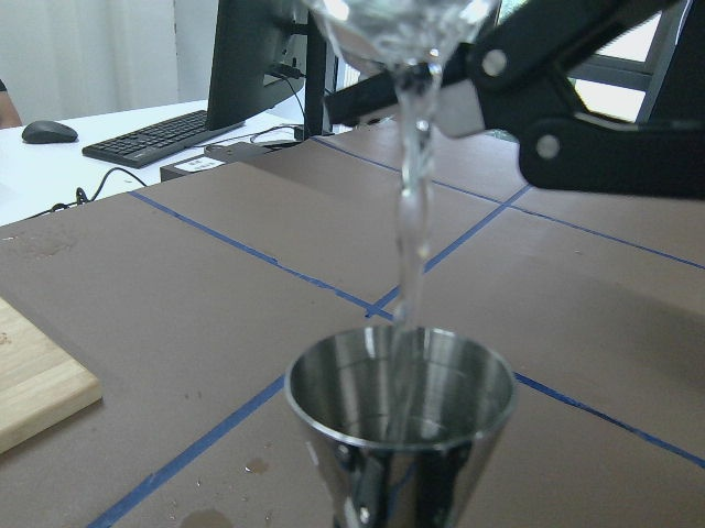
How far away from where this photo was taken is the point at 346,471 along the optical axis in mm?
96

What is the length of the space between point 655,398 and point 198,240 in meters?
0.495

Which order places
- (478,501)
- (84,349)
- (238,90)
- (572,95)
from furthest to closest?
(238,90), (84,349), (478,501), (572,95)

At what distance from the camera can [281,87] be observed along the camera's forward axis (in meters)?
1.082

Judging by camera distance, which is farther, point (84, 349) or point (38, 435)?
point (84, 349)

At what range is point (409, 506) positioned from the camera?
9.8cm

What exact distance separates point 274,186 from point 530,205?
40.8 cm

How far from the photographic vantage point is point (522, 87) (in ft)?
0.355

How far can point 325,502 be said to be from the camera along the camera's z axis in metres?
0.324

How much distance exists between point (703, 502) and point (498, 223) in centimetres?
45.6

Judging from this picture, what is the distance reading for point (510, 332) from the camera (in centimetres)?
50.8

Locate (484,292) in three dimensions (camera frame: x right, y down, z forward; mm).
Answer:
(146, 28, 573)

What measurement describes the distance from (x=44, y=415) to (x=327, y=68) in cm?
88.3

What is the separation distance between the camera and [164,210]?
65.9 cm

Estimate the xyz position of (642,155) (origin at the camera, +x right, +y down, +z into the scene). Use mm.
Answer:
(55, -21, 98)

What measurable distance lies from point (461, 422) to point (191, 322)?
0.375 meters

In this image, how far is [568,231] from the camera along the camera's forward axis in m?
0.753

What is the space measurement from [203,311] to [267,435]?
0.533 ft

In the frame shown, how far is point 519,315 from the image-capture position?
0.538 meters

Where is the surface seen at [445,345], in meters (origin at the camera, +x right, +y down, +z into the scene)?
(0.025, 0.021, 0.136)

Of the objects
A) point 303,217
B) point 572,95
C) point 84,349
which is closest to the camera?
point 572,95

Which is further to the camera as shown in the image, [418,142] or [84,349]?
[84,349]
